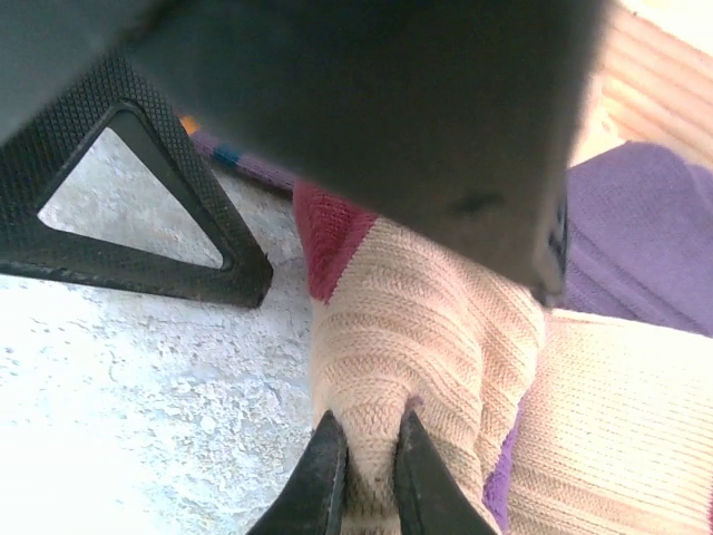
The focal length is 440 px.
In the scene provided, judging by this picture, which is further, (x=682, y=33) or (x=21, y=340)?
(x=682, y=33)

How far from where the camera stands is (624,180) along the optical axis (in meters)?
0.153

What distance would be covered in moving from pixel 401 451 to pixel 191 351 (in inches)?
3.05

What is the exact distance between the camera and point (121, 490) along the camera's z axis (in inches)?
4.19

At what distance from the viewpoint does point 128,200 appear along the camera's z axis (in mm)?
145

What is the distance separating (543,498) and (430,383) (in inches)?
2.14

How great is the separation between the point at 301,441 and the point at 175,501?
0.110 ft

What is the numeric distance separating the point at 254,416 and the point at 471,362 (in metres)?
0.061

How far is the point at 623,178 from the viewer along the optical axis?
0.502 feet

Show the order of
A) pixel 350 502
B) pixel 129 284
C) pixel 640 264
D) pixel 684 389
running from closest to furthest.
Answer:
pixel 350 502 < pixel 129 284 < pixel 684 389 < pixel 640 264

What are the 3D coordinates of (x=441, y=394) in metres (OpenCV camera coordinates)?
(0.017, 0.026, 0.092)

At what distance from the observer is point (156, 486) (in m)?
0.108

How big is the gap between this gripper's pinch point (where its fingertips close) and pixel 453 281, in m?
0.037

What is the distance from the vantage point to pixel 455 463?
0.089m

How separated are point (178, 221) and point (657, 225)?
16.5cm

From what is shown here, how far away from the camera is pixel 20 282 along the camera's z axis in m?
0.127

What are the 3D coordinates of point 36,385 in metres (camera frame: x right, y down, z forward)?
(-0.087, 0.031, 0.115)

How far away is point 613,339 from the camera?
0.130 metres

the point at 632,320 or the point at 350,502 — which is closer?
the point at 350,502

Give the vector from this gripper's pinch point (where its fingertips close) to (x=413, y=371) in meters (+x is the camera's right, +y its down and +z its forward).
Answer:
(0.009, -0.014, -0.007)

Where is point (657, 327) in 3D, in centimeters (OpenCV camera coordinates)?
(9.0, 1.8, 13.1)

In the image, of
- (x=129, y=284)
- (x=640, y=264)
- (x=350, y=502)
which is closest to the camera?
(x=350, y=502)

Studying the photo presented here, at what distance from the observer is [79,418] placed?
0.370ft

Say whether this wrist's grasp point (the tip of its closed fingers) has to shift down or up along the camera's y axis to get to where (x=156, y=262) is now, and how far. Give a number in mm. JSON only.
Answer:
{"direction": "up", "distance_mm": 36}

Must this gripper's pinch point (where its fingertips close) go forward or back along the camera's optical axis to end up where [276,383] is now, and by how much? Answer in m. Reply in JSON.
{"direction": "forward", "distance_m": 0.029}

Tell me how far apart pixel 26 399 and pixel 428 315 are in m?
0.107

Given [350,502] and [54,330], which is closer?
[350,502]
